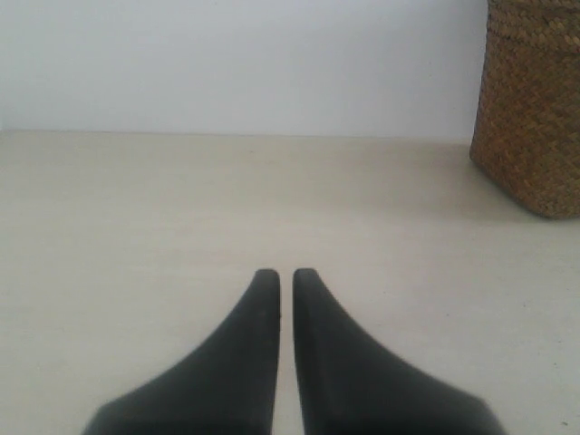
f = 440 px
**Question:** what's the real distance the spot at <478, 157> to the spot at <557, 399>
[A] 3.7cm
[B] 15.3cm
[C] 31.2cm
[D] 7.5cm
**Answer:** [C]

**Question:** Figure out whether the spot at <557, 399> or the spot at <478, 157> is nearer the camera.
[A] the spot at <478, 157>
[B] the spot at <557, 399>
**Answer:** [B]

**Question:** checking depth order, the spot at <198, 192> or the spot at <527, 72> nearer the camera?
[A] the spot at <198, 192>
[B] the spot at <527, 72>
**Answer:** [B]

